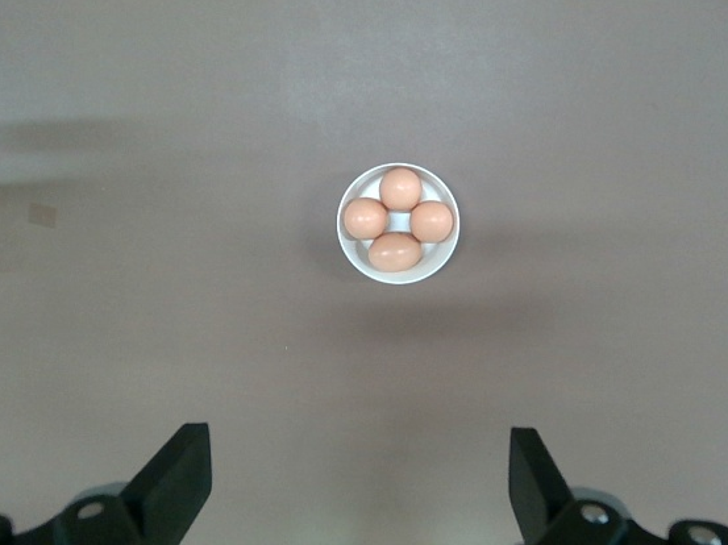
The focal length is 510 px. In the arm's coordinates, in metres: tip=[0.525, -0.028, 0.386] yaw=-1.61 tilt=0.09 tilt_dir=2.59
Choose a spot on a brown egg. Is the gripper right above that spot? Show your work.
Brown egg: pixel (396, 250)
Spot straight below the gripper: (398, 246)
Gap right in the picture ≈ -0.002 m
Gap up in the picture ≈ -0.005 m
Picture right, in the arm's axes = (cos(yaw), sin(yaw)) = (cos(-1.61), sin(-1.61)) = (-0.039, -0.999)
Picture up, in the arm's axes = (-sin(yaw), cos(yaw)) = (0.999, -0.039)
Move = gap right × picture right + gap up × picture up = -0.002 × (-0.039, -0.999) + (-0.005) × (0.999, -0.039) = (-0.005, 0.002) m
Target = tip + move = (0.525, -0.028) + (-0.005, 0.002) = (0.520, -0.026) m
Distance to move = √((-0.005)² + 0.002²) = 0.005 m
Lined up (within 0.02 m)? 0.005 < 0.02, so yes
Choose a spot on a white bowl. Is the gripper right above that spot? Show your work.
White bowl: pixel (366, 184)
Spot straight below the gripper: (398, 246)
Gap right in the picture ≈ -0.033 m
Gap up in the picture ≈ 0.059 m
Picture right, in the arm's axes = (cos(yaw), sin(yaw)) = (cos(-1.61), sin(-1.61)) = (-0.039, -0.999)
Picture up, in the arm's axes = (-sin(yaw), cos(yaw)) = (0.999, -0.039)
Move = gap right × picture right + gap up × picture up = -0.033 × (-0.039, -0.999) + 0.059 × (0.999, -0.039) = (0.060, 0.031) m
Target = tip + move = (0.525, -0.028) + (0.060, 0.031) = (0.585, 0.003) m
Distance to move = √(0.060² + 0.031²) = 0.068 m
Lined up (within 0.02 m)? 0.068 ≥ 0.02, so no
